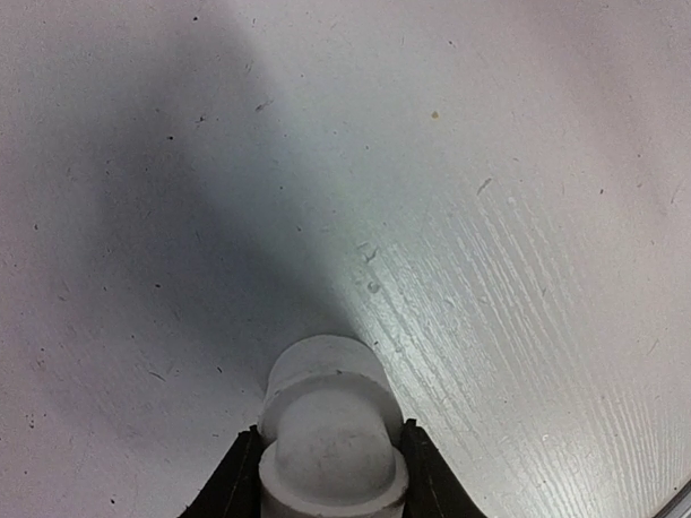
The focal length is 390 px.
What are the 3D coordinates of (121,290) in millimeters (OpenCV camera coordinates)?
(-70, 10, 106)

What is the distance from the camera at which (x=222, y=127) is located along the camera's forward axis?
4.09 inches

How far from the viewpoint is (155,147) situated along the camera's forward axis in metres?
0.102

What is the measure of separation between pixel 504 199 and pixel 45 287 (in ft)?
0.511

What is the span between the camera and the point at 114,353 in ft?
0.354

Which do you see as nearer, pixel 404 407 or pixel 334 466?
pixel 334 466

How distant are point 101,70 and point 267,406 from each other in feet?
0.372

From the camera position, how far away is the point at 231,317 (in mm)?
111

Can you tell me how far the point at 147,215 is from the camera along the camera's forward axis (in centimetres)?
10.4

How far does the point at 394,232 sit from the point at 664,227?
125mm

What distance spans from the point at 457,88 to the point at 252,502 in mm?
126

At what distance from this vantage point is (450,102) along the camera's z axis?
0.110m

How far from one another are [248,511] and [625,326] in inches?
6.01

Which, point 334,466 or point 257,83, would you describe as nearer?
point 334,466

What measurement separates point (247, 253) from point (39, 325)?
8.2 centimetres

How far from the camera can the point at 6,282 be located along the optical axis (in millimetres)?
100

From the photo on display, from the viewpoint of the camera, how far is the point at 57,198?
100mm

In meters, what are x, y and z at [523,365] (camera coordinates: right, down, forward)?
(0.064, 0.038, 0.125)

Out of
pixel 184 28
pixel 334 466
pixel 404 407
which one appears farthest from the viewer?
pixel 404 407

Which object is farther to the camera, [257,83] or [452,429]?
[452,429]

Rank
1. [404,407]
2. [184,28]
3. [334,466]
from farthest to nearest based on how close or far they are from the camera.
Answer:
[404,407] → [184,28] → [334,466]

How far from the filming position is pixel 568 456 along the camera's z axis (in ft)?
0.443

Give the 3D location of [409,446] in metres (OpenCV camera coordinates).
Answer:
(0.015, 0.044, 0.083)
